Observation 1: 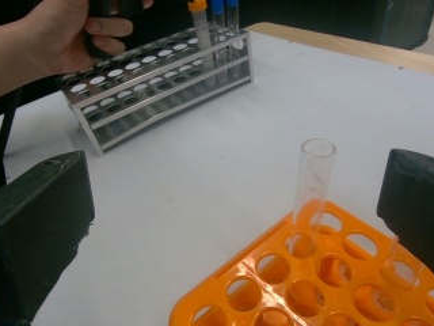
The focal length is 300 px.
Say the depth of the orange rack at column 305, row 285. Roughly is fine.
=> ~15 cm.
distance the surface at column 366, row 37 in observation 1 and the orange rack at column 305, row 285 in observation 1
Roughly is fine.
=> ~164 cm.
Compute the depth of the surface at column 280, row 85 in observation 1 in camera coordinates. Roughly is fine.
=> ~42 cm.
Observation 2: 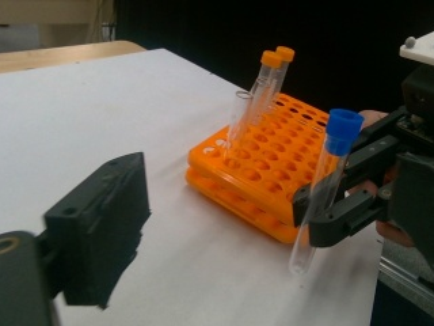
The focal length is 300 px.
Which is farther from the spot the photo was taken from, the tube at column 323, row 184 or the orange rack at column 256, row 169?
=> The orange rack.
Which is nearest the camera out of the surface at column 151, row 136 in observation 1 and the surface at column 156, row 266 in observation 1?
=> The surface at column 156, row 266 in observation 1.
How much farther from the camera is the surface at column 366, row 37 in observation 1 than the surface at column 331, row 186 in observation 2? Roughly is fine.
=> 132 cm.
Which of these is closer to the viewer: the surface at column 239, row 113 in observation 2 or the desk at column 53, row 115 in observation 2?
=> The surface at column 239, row 113 in observation 2.
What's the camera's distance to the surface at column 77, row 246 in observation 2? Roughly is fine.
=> ~7 cm.
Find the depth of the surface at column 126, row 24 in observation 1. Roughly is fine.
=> ~31 cm.
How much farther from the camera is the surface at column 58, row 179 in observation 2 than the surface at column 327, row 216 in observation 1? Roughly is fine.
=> 9 cm.
